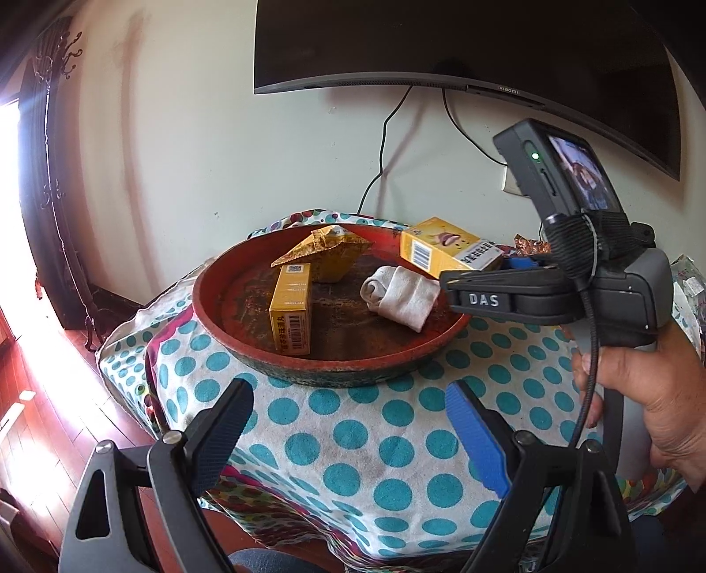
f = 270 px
Question: How much more distant than the tray @ (335, 366) is the yellow snack packet @ (328, 251)? (Unit: cm) Reply in plain English.
Answer: Along the optical axis, the yellow snack packet @ (328, 251) is offset behind the tray @ (335, 366) by 12.1 centimeters.

Question: I want to know how far point (232, 438) is from the camera. (Unit: cm) Reply in plain English.
Answer: The distance between the lens and point (232, 438) is 8.5 centimeters.

Question: Is point (147, 174) more in the foreground than the rolled white cloth @ (399, 293)?
Answer: No.

Question: How far is the tray @ (335, 366) located from point (439, 359)? (Unit: cm) Reply in plain English.
Answer: In the real scene, the tray @ (335, 366) and point (439, 359) are separated by 11.3 centimeters, point to point.

Question: Going by depth from the camera, is point (512, 326) the nearer one relative to point (364, 208)?
Answer: Yes.

Question: Work out how far point (218, 202) is from the camera's viewpoint. (Unit: cm) Reply in plain English.
Answer: Looking through the camera, point (218, 202) is about 69.4 centimeters away.

